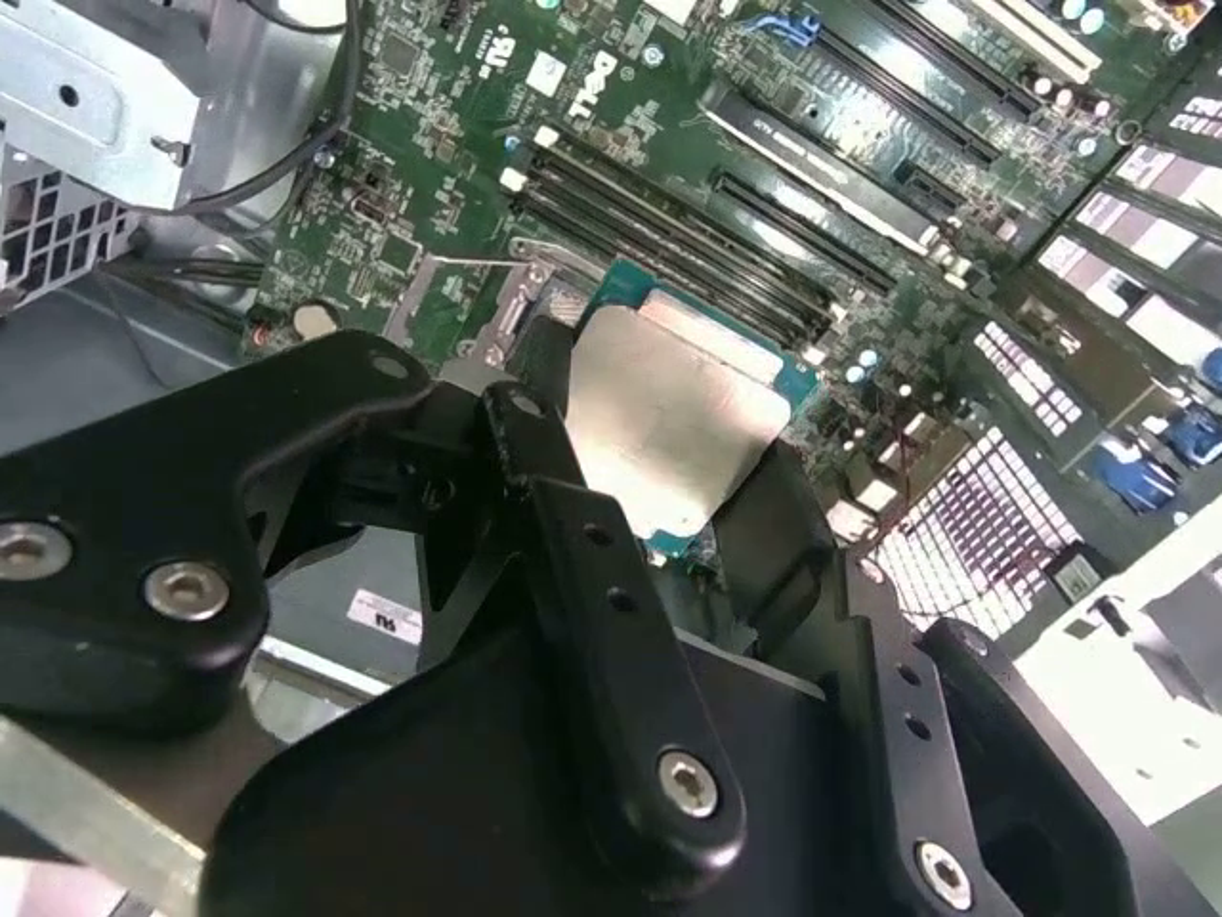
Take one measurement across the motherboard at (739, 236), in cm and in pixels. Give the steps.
Actual size ~ 33.3 cm
Edge pixels: (277, 236), (1045, 236)
Size in pixels = 1045 - 277 = 768 px
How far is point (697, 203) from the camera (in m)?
0.318
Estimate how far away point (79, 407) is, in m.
0.297
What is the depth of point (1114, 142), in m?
0.297
